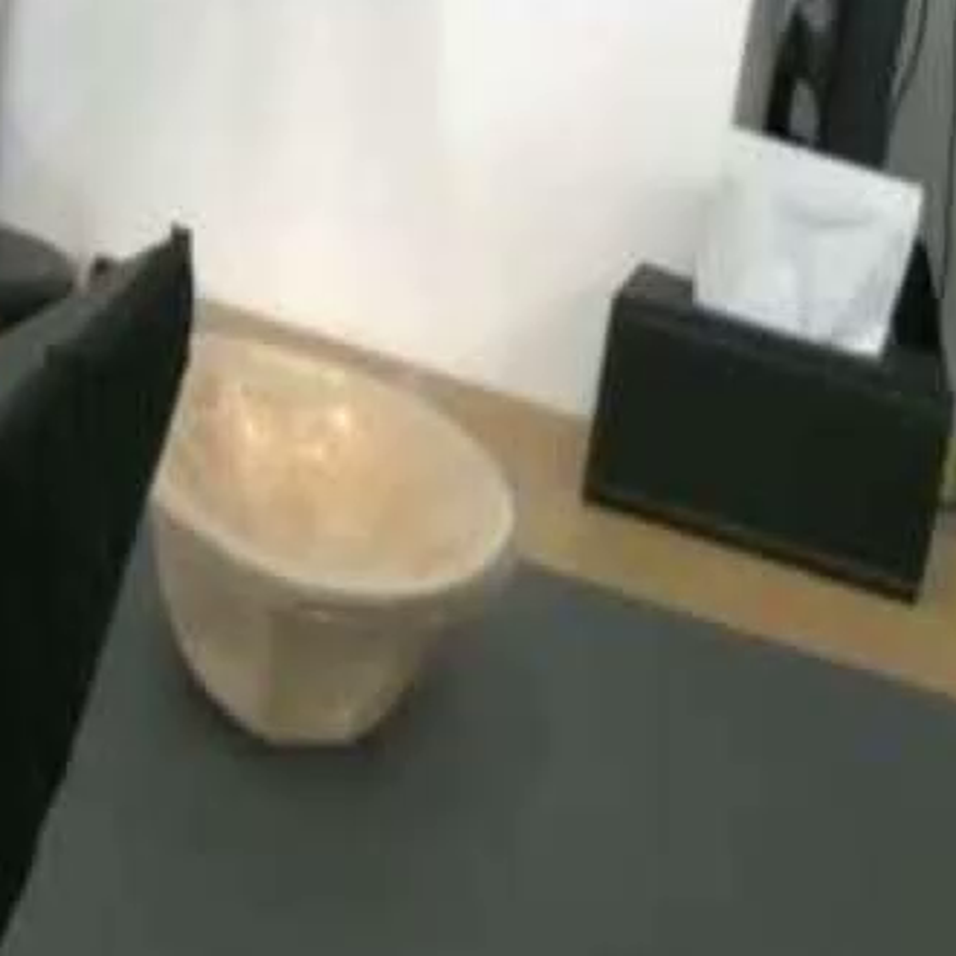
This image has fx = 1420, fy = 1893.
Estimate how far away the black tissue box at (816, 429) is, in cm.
77.4
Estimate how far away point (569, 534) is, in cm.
75.2
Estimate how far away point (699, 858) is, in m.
0.497
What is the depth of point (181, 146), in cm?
98.3
